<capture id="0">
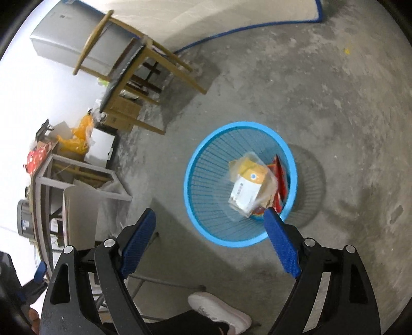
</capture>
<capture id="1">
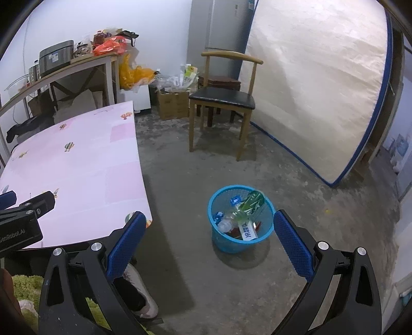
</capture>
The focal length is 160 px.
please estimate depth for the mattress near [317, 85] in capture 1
about 864 mm

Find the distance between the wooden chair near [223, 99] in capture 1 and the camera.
about 860 mm

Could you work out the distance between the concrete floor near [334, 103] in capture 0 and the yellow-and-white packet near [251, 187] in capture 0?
about 385 mm

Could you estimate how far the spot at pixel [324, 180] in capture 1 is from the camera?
about 1008 mm

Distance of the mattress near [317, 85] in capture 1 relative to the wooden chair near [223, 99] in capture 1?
about 766 mm

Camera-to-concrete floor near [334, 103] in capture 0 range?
about 349 mm

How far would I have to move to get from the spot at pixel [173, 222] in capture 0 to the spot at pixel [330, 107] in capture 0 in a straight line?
about 759 mm

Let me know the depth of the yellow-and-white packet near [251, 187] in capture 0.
about 393 mm

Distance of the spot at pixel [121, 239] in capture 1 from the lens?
about 72 mm

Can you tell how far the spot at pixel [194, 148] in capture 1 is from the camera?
about 1157 mm

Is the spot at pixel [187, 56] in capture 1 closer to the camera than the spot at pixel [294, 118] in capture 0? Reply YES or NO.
NO

